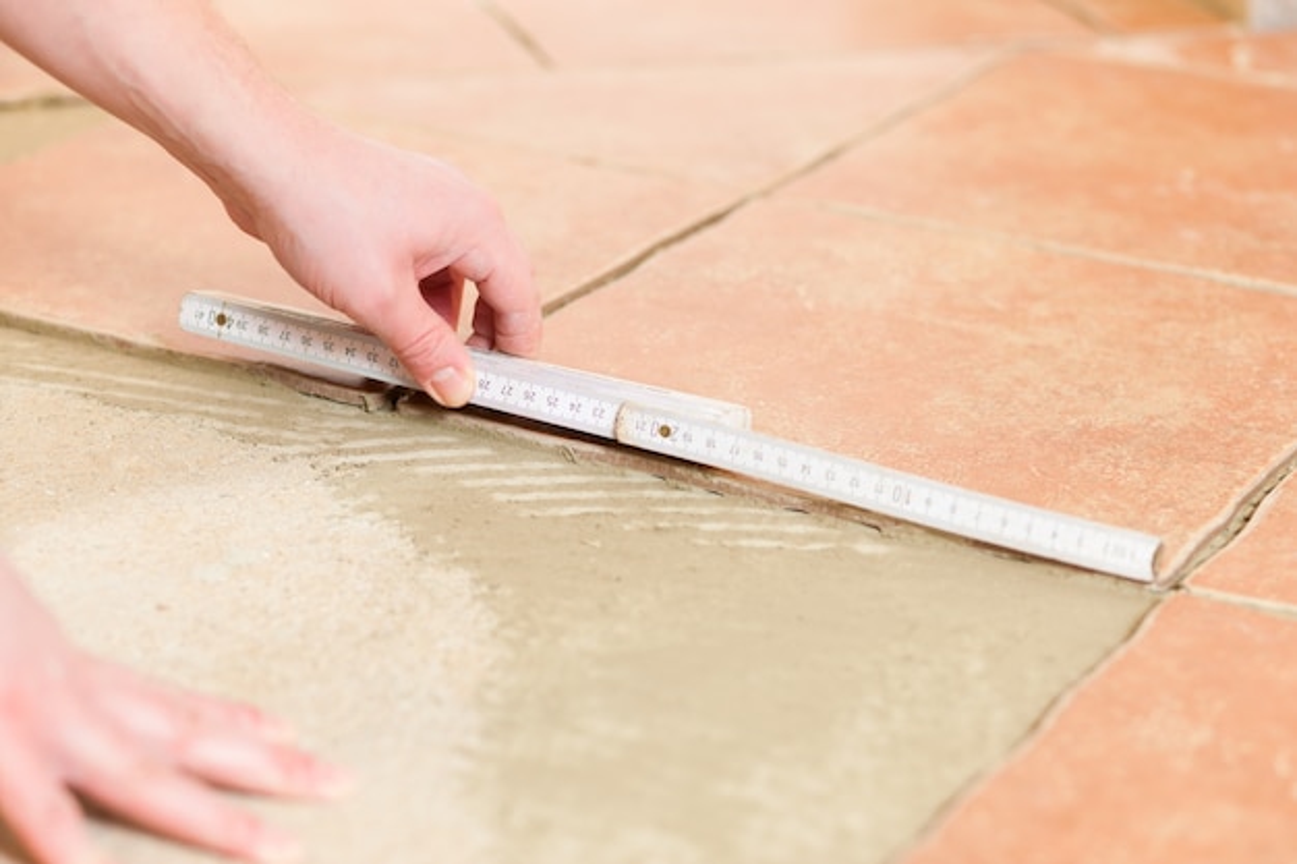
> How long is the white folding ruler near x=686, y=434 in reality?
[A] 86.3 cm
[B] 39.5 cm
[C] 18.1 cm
[B] 39.5 cm
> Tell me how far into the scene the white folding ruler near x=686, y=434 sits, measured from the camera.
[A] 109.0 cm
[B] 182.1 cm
[A] 109.0 cm
